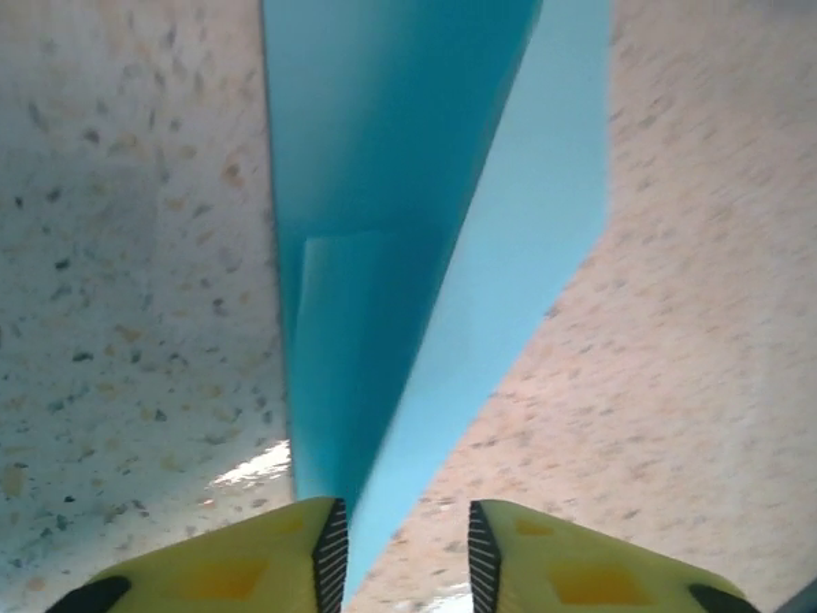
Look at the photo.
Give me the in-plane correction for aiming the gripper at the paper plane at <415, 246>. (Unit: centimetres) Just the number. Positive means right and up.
+0.1, +3.4

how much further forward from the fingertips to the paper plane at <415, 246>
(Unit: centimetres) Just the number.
4.9

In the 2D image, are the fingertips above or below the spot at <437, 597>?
above

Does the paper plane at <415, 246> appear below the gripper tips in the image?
no

